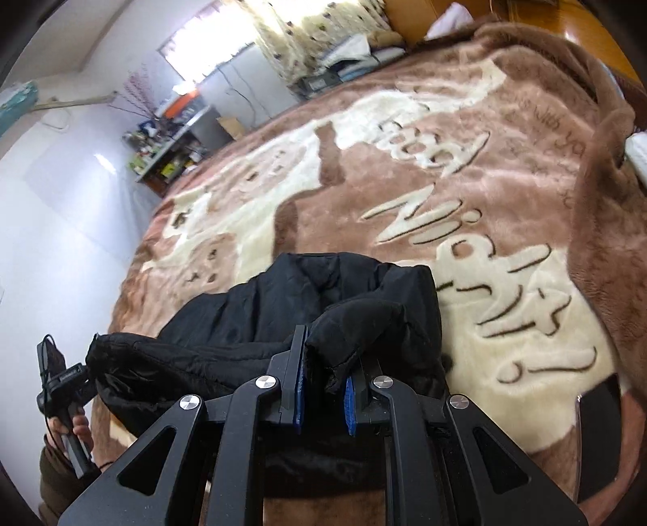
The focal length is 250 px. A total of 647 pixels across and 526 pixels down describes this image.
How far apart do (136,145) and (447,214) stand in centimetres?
219.4

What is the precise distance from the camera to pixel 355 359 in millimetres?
91

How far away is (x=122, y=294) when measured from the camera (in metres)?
0.690

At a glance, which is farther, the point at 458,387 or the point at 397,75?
the point at 397,75

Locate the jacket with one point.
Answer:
[283,306]

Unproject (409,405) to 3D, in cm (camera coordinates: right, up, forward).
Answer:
(2.7, -4.0, 6.5)

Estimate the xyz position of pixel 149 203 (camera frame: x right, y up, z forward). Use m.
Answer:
(-1.317, 0.527, 1.526)

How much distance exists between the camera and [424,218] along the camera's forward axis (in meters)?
0.328

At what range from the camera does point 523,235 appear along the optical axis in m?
0.236

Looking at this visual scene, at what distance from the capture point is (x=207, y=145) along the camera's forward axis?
133.9 centimetres

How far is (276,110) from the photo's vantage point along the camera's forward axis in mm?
1495

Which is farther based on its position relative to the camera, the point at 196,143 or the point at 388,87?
the point at 196,143

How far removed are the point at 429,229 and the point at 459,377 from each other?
0.648 feet

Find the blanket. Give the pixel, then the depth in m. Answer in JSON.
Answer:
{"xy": [444, 202], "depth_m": 0.322}

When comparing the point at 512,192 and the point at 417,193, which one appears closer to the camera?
the point at 512,192

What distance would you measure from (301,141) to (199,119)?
1.147m

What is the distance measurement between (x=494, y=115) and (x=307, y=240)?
1.528ft

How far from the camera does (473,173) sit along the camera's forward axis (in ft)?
1.042

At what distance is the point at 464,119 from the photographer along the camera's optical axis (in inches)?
15.13
